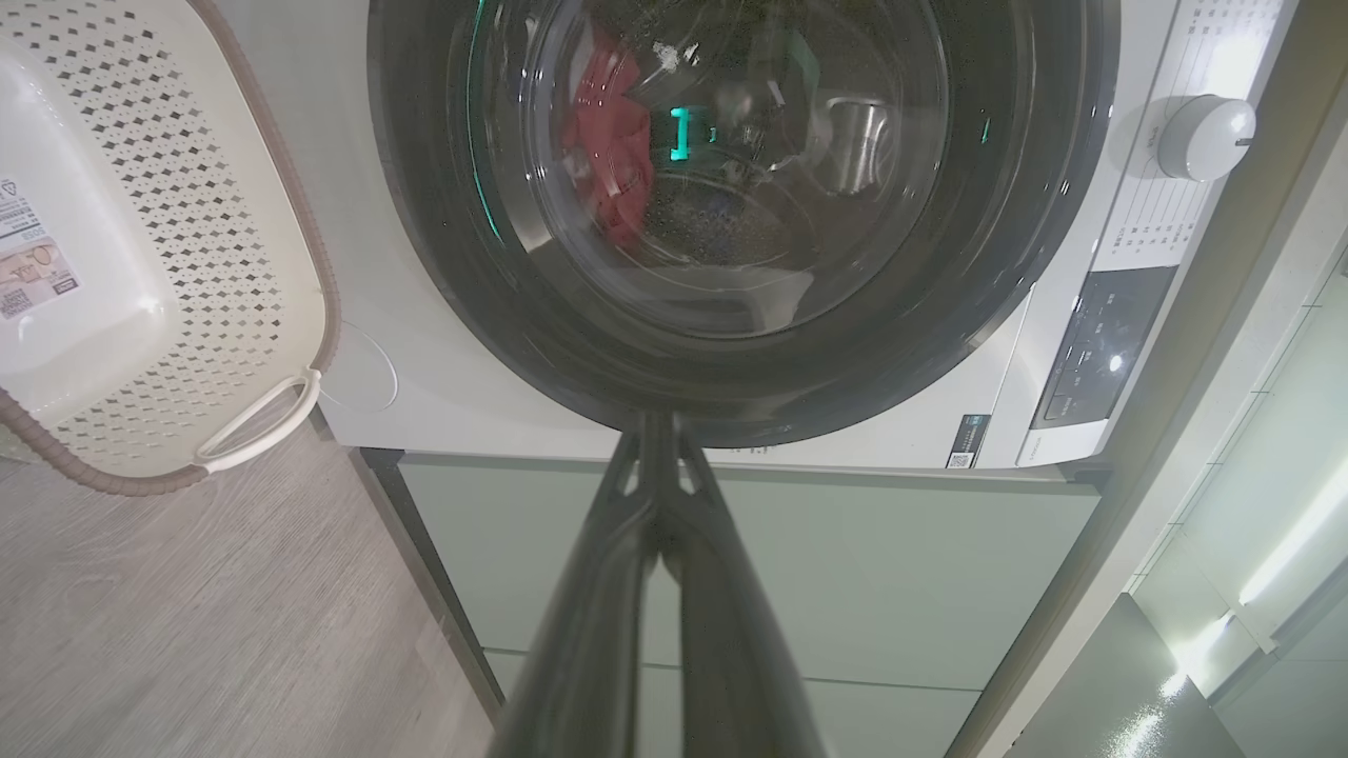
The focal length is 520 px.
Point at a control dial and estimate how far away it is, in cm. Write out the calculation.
Position in the image: (1200, 136)
Endpoints: (1197, 181), (1212, 95)
Span in pixels = √((1212 - 1197)² + (181 - 95)²) = 87 px
Real span ≈ 5.8 cm
Distance from the camera = focal length · real span / span in pixels = 520 · 5.8 / 87 = 34.7 cm
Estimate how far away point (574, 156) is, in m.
0.488
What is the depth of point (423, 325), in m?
0.511
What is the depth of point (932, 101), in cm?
36.1
